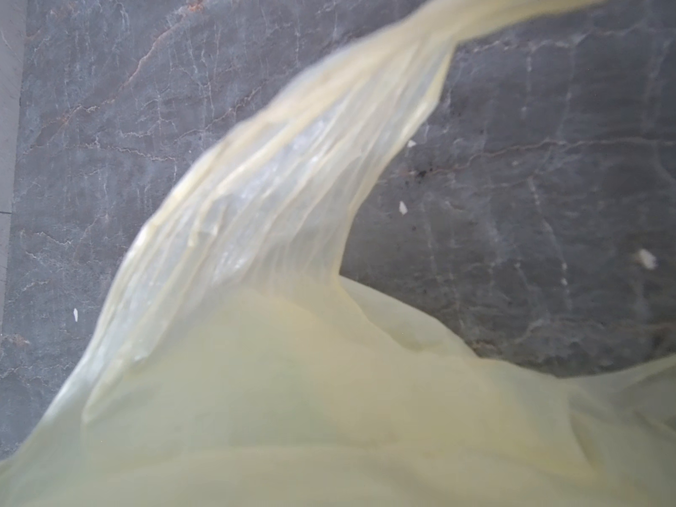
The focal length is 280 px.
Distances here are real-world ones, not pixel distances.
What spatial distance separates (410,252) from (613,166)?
0.065m

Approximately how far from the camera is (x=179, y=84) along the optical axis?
170 millimetres

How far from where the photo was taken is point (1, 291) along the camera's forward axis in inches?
12.57

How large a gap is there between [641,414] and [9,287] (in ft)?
1.526

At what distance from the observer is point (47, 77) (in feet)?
0.771

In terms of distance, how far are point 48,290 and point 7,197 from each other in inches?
7.83

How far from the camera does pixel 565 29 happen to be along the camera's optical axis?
10.4cm

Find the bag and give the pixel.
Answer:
(313,395)

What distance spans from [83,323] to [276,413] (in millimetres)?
204

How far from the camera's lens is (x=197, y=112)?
16.3 centimetres

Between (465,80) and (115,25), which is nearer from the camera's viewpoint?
(465,80)

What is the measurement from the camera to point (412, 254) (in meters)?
0.120

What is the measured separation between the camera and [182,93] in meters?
0.169

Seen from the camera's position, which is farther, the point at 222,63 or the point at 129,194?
the point at 129,194

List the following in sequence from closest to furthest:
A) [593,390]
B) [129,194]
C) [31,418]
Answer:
[593,390]
[129,194]
[31,418]

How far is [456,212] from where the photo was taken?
0.114 meters

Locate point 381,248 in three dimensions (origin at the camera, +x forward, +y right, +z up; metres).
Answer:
(0.124, 0.017, 0.002)

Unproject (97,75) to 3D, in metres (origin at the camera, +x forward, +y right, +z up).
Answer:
(0.204, -0.189, 0.131)
